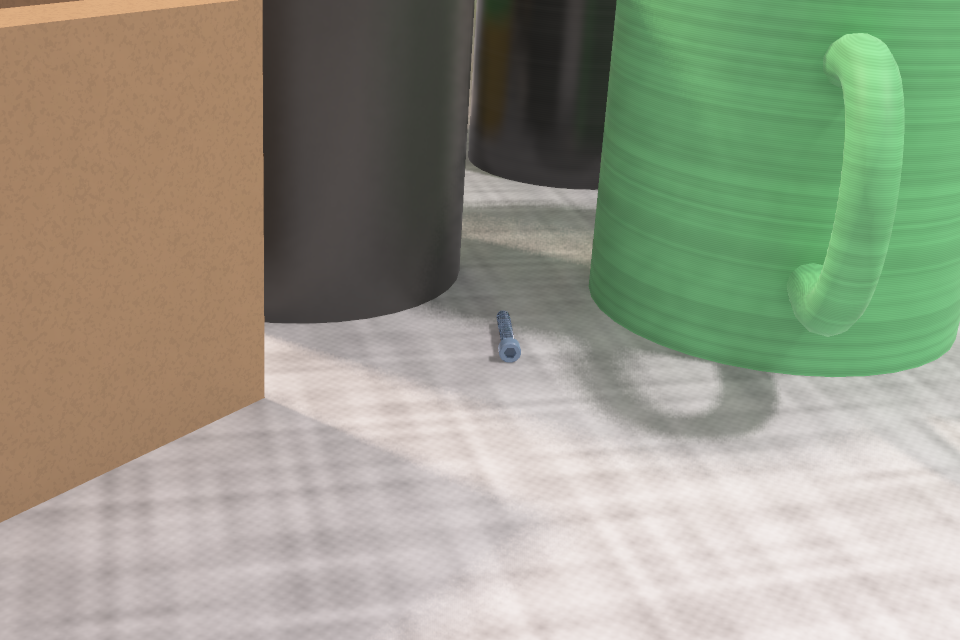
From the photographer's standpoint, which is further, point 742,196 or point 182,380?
point 742,196

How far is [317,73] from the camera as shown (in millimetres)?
254

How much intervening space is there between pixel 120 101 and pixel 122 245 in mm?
23

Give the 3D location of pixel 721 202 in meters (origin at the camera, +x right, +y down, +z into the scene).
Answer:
(0.049, -0.024, 0.256)

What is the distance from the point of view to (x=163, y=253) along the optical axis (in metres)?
0.21

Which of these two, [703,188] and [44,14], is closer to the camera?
[44,14]

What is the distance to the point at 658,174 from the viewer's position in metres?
0.27

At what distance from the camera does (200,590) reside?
0.18m

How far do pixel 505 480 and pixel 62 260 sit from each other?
0.266ft

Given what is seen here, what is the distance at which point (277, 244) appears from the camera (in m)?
0.27

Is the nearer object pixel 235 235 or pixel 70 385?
pixel 70 385

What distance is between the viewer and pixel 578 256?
12.88 inches

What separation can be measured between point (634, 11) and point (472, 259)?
0.268 ft

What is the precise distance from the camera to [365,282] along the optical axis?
27.5cm

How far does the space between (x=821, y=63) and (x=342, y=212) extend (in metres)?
0.10

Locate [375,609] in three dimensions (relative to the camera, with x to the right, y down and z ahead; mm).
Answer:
(-15, 41, 179)

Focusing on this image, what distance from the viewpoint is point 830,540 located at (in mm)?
203
